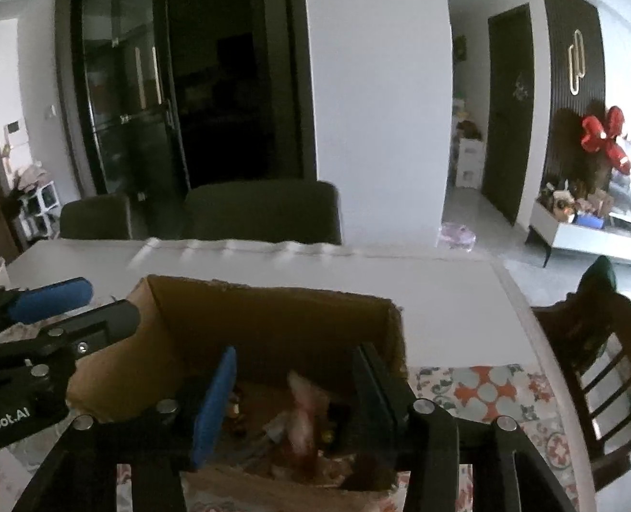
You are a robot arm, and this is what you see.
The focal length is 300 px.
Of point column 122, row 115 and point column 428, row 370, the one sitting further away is point column 122, row 115.
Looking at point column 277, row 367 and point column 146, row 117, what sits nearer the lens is point column 277, row 367.
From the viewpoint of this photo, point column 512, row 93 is two hundred six centimetres away.
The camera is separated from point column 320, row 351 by twenty-six centimetres.
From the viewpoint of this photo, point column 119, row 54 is one hundred ten centimetres away.
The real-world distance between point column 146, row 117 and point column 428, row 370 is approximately one hundred seventy-one centimetres.
